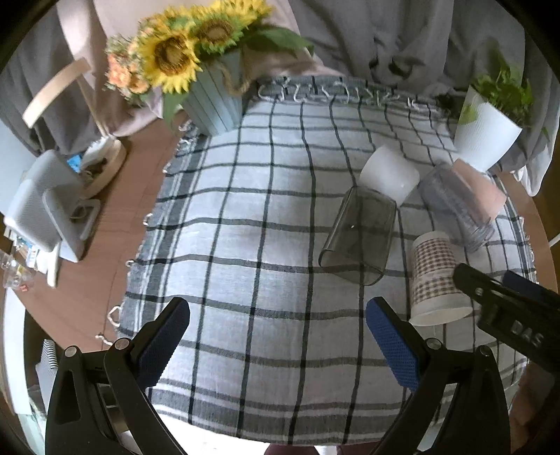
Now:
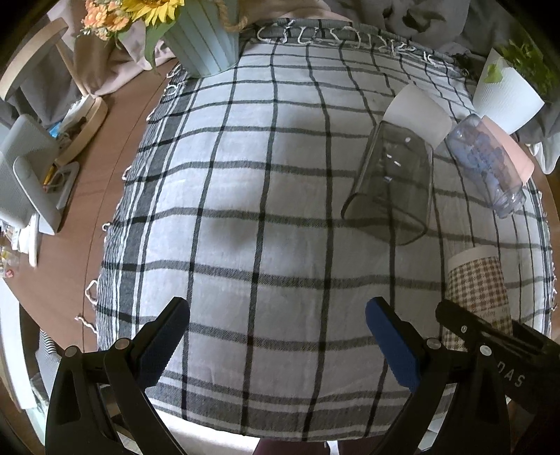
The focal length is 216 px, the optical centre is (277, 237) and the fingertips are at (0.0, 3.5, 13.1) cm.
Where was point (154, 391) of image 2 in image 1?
[165, 398]
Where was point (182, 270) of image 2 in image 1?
[196, 303]
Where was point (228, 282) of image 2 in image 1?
[231, 314]
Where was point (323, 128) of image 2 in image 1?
[310, 189]
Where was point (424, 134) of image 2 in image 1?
[392, 190]
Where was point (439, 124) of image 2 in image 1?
[406, 179]
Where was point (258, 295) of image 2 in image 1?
[254, 324]
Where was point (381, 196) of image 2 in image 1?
[353, 247]
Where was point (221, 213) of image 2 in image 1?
[227, 260]
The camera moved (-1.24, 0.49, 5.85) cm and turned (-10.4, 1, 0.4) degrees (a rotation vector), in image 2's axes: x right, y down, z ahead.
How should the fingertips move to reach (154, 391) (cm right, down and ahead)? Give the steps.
In image 1: (165, 398)
Lens distortion: too large to triangulate
Depth by eye ~ 14.8 cm
Right of the camera ~ -12.4 cm
Down from the camera ~ 15.4 cm
From the fingertips = (right, down, depth) - fingertips = (-12.4, 15.4, 14.8) - (0.0, 3.5, 13.1) = (-12.4, 11.9, 1.7) cm
Is that point where the fingertips would close? no
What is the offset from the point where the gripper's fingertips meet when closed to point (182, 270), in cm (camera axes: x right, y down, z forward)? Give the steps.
In image 1: (196, 303)
Lens distortion: too large to triangulate
Depth by eye ~ 18.1 cm
Right of the camera ~ -8.6 cm
Down from the camera ~ 3.0 cm
From the fingertips = (right, down, depth) - fingertips = (-8.6, 3.0, 18.1) - (0.0, 3.5, 13.1) = (-8.6, -0.5, 5.0) cm
Is that point where the fingertips would close? no
